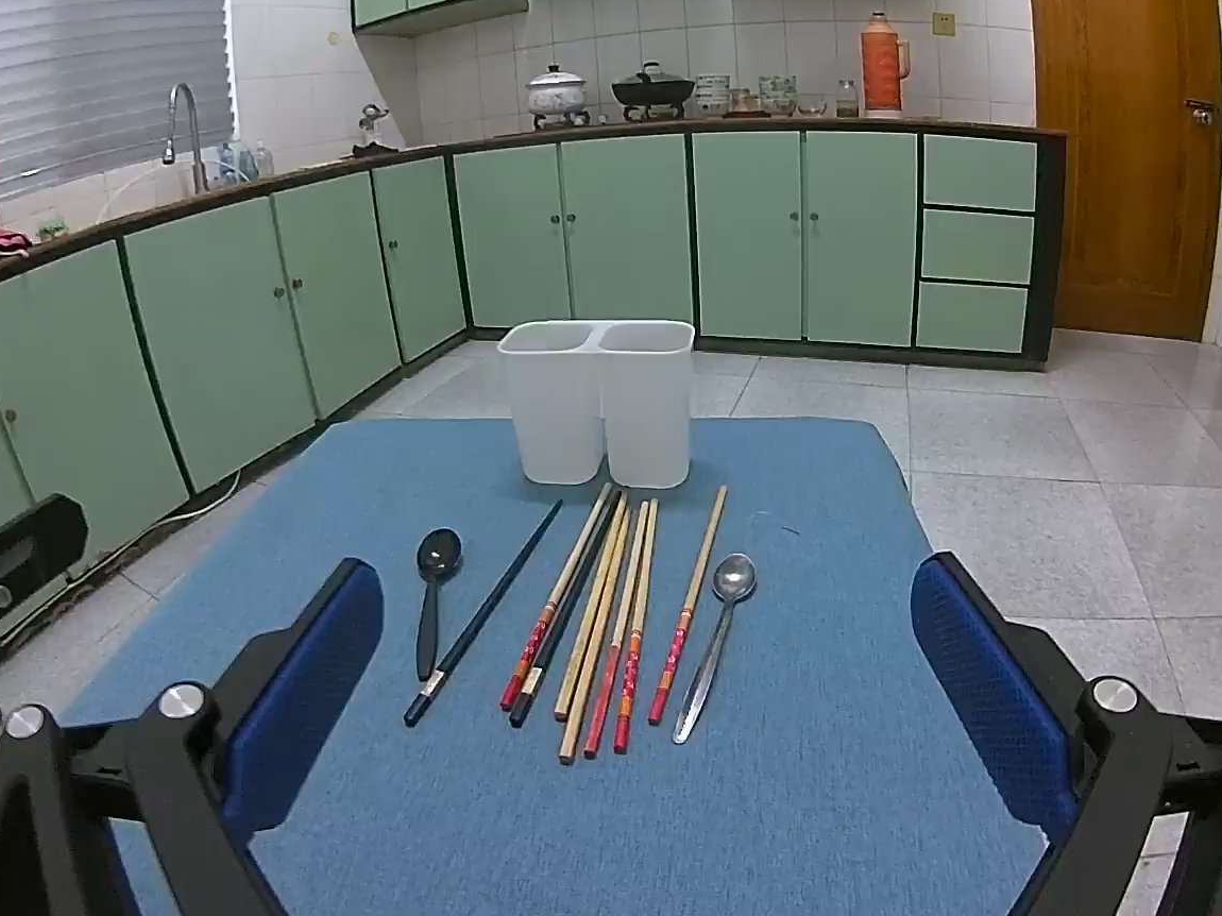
The range from the camera to the dark chopstick @ (468, 634) is thirty-seven centimetres.
Measured along its longest side, the white bin @ (550, 361) is about fourteen centimetres.
The width across the white bin @ (550, 361) works out to seven centimetres.
Along the camera's viewing axis, the white bin @ (550, 361) is forty-eight centimetres out.
